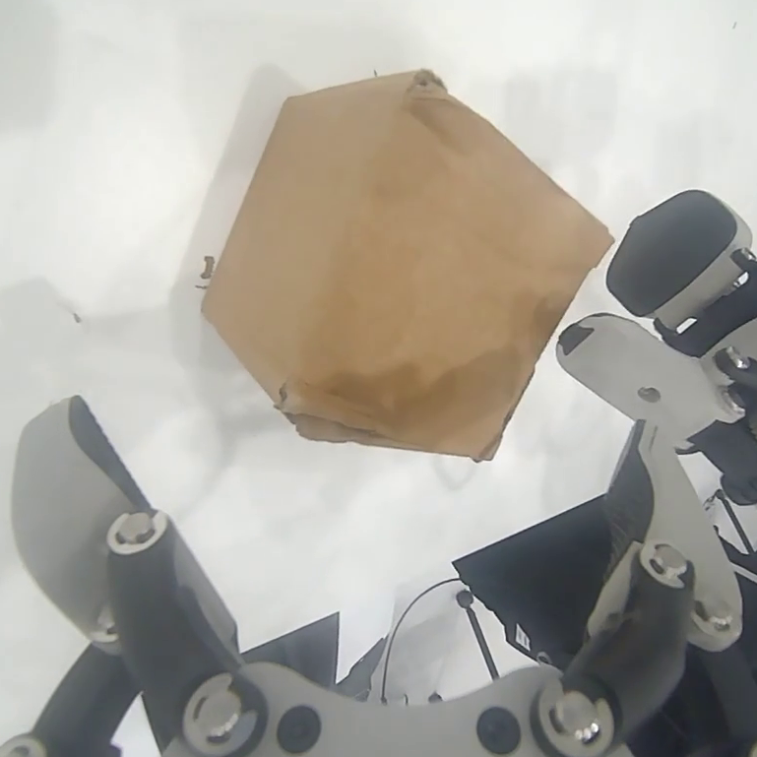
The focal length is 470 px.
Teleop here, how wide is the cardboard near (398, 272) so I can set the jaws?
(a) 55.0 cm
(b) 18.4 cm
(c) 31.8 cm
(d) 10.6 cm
d
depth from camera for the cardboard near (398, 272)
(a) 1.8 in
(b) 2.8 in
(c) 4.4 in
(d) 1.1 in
c
